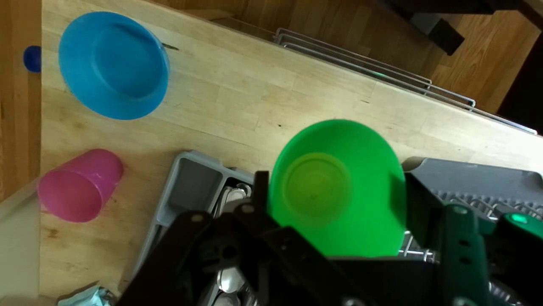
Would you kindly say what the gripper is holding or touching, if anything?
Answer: A green plastic cup or bowl
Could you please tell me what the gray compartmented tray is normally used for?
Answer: Organizing cutlery
What's the z-distance of the spot at pixel (495,209) from the camera? A rough figure will do.
Answer: approx. 449 mm
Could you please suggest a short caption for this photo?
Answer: Robot gripper above colorful tableware
